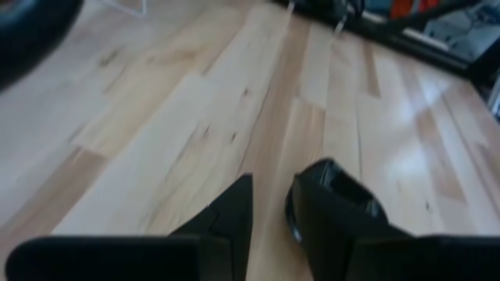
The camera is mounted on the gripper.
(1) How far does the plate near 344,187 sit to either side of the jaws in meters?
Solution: Should be 0.070 m right.
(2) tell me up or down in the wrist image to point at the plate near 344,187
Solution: Nudge it down.
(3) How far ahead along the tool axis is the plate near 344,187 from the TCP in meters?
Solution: Looks like 0.098 m.
